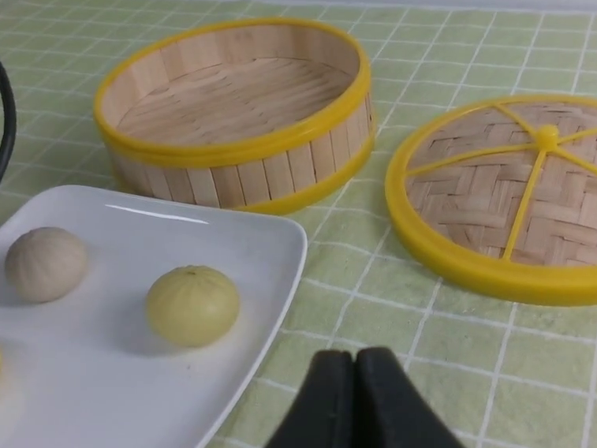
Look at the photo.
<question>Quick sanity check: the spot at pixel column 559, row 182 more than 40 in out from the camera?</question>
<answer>Nope</answer>
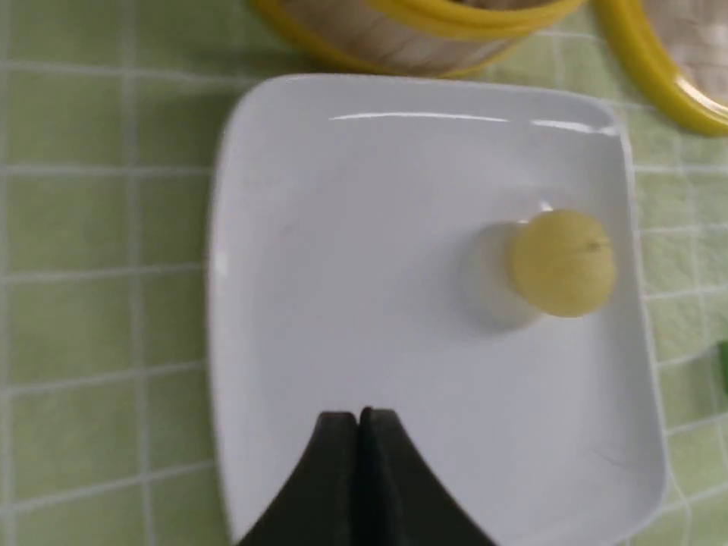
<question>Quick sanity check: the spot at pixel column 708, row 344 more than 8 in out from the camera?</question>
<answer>Yep</answer>
